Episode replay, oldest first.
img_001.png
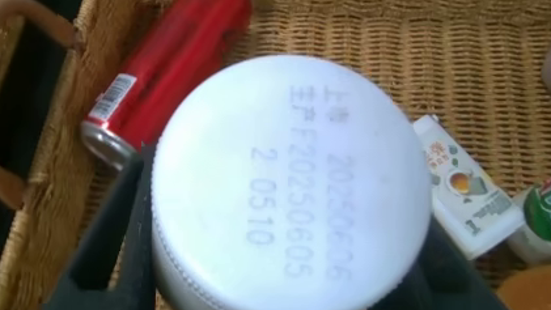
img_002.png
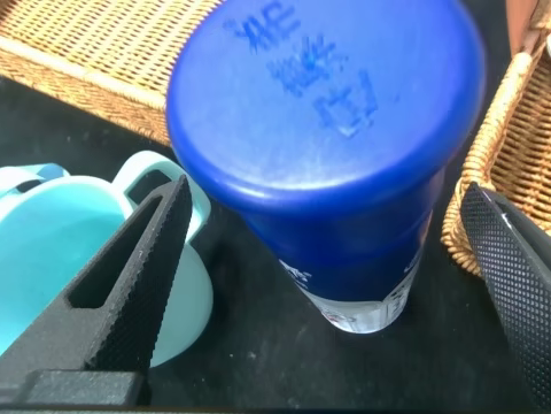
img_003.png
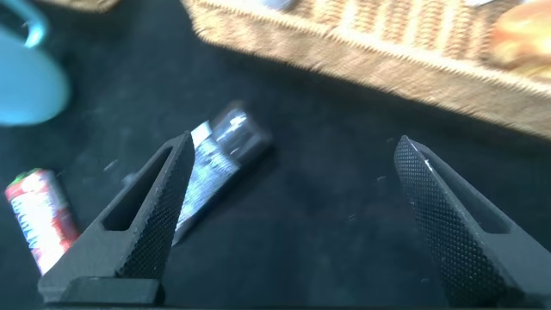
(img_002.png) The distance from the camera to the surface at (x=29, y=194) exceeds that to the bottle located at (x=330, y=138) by 11.2 cm.
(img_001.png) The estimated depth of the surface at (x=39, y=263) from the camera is 22.4 cm.
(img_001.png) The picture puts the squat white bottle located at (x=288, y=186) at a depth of 8.1 cm.
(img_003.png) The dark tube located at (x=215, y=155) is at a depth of 21.1 cm.
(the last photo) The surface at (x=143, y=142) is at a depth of 25.8 cm.
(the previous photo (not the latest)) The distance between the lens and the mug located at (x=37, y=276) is 18.1 cm.
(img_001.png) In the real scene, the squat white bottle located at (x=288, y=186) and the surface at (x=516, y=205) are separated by 21.5 cm, point to point.
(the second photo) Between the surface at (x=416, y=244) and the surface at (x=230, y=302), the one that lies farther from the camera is the surface at (x=230, y=302).
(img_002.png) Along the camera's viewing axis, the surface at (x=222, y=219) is 24.5 cm out.
